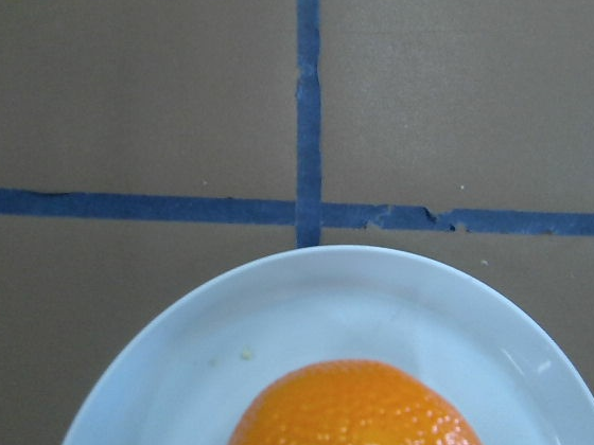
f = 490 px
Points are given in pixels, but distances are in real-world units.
Query: From the point at (308, 441), how far is the point at (249, 328)? Use a full sentence.
Result: The point at (249, 328) lies at a distance from the point at (308, 441) of about 0.046 m.
Query: From the point at (384, 163), how far is the point at (282, 330)? Use a full sentence.
Result: The point at (282, 330) lies at a distance from the point at (384, 163) of about 0.077 m.
Query: From the point at (24, 262), how far is the point at (135, 355)? Use a full sentence.
Result: The point at (135, 355) lies at a distance from the point at (24, 262) of about 0.056 m.
Query: How far into the scene is the point at (289, 247), counting from the camera? Use a full sentence.
Result: Looking through the camera, the point at (289, 247) is about 0.185 m away.
Query: How far does the point at (24, 262) lie from the point of view of this shot? Use a full sentence.
Result: The point at (24, 262) lies at roughly 0.176 m from the camera.
Query: the point at (308, 441) or the point at (249, 328) nearer to camera
Use a full sentence.
Result: Weighing the point at (308, 441) against the point at (249, 328) for camera distance, the nearer is the point at (308, 441).
Query: Depth reading at the point at (135, 355)? Use a full sentence.
Result: The range from the camera to the point at (135, 355) is 0.158 m.
Query: Depth reading at the point at (282, 330)? Use a full sentence.
Result: The point at (282, 330) sits 0.174 m from the camera.
